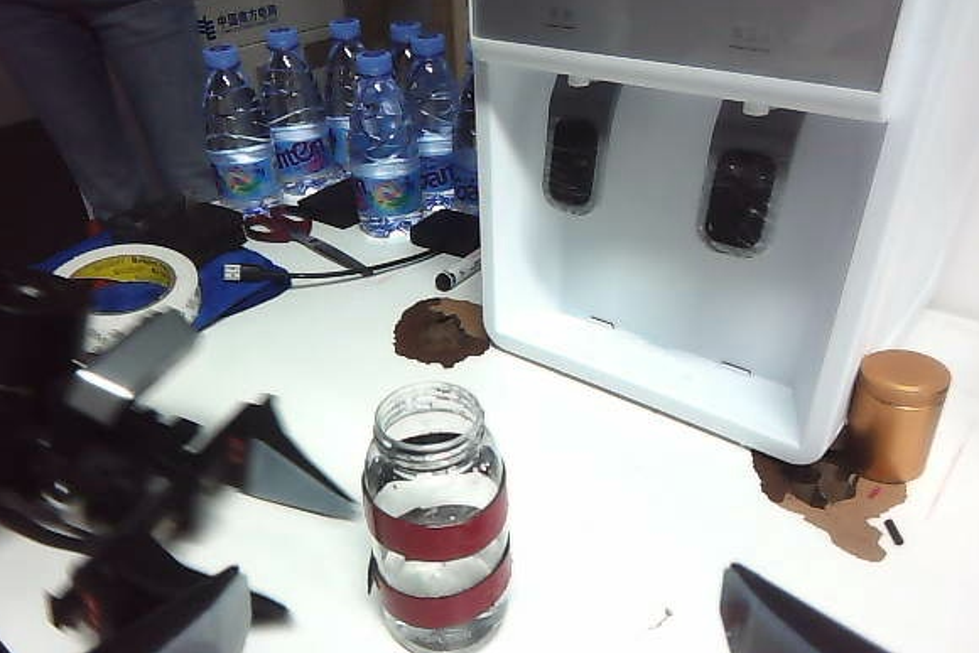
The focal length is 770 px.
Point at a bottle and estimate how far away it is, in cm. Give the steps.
Location: (382, 124)
Edge pixels: (374, 50), (391, 233)
Size in pixels = √((391 − 374)² + (233 − 50)²) = 184 px
True size ≈ 16.8 cm
Depth = focal length × true size ÷ size in pixels = 770 × 16.8 ÷ 184 = 70.3 cm
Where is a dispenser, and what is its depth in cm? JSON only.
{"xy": [726, 166], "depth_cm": 41.7}
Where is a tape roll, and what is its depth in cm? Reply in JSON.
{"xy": [118, 262], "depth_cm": 65.1}
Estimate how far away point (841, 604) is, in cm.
40.2
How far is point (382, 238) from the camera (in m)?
0.772
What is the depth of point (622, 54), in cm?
40.4
